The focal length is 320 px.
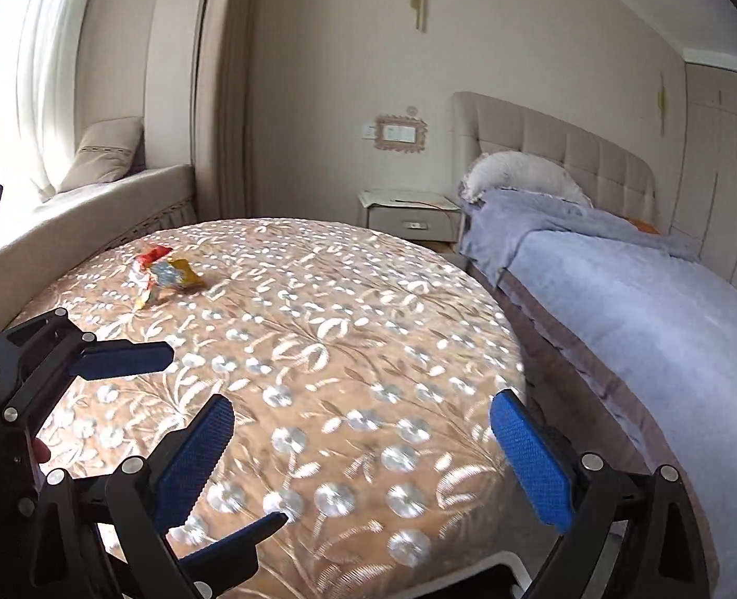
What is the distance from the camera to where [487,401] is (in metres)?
0.250

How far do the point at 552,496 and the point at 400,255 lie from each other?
49.8 centimetres

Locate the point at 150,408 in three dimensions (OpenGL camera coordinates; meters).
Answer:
(-0.181, -0.090, -0.210)

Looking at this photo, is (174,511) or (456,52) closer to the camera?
(174,511)

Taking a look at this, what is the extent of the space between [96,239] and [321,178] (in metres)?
1.241

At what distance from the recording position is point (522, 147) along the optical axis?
151.5cm

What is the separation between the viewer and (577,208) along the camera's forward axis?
1362mm

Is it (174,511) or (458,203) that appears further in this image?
(458,203)

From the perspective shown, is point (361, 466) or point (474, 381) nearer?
point (361, 466)

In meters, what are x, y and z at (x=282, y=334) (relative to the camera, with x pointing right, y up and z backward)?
(-0.089, -0.035, -0.320)

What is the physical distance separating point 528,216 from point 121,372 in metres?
1.266

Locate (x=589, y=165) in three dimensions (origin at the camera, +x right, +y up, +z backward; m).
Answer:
(1.462, 0.894, -1.606)

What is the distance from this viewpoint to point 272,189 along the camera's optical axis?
5.220ft

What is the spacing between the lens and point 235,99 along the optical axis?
108.6 centimetres

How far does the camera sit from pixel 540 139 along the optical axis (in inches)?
59.68

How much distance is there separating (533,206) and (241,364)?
4.374 ft

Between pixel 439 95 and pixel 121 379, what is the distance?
1808 mm

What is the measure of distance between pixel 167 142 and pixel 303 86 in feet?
2.406

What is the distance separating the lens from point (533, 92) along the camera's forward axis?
1.450 meters

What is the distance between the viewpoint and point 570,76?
1.384 meters

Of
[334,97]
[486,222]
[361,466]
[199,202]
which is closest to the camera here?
[361,466]

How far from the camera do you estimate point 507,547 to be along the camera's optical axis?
519 millimetres

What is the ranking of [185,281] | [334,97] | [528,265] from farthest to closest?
1. [334,97]
2. [528,265]
3. [185,281]
